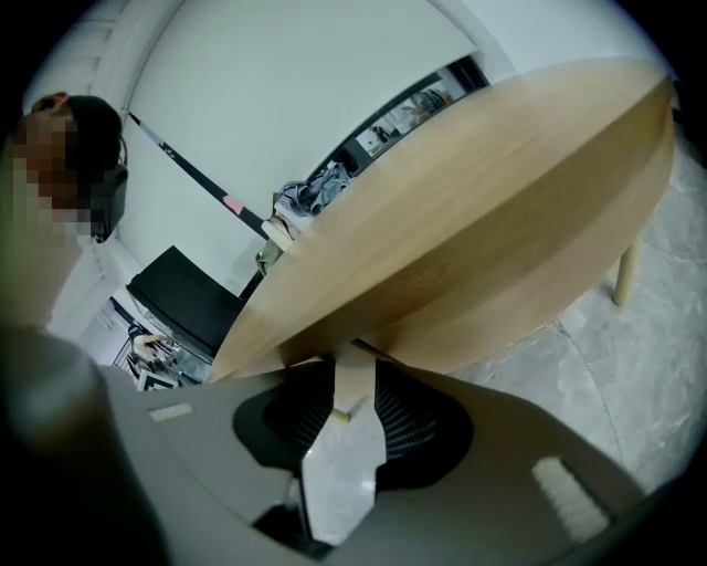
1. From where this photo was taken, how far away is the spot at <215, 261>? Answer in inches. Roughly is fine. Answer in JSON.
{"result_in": 47}
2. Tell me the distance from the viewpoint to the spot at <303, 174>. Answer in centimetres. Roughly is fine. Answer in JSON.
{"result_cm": 85}
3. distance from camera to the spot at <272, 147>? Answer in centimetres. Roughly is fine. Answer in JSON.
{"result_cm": 74}
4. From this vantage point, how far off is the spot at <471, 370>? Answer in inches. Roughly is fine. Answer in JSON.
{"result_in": 13}
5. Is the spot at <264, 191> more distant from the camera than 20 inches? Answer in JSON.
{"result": true}
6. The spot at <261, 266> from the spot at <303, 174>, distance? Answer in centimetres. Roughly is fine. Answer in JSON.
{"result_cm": 63}
